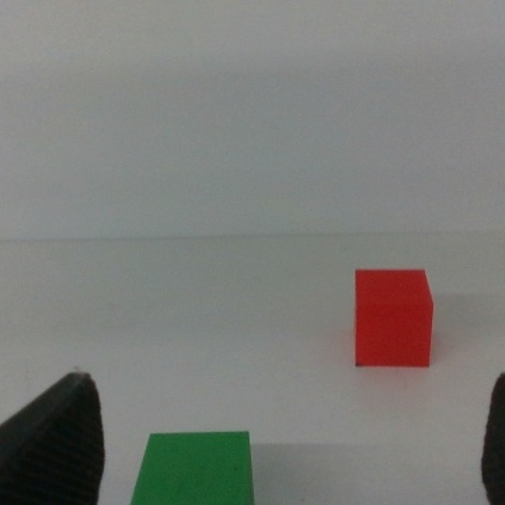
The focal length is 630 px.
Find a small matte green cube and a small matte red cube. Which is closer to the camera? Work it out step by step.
Small matte green cube: at (195, 463), depth ~ 29.4 cm
Small matte red cube: at (394, 302), depth ~ 41.7 cm
Compare the depths: 29.4 < 41.7
Closer to the camera: small matte green cube
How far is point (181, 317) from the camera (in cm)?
50.4
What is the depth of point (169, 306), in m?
0.518
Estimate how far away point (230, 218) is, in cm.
64.1
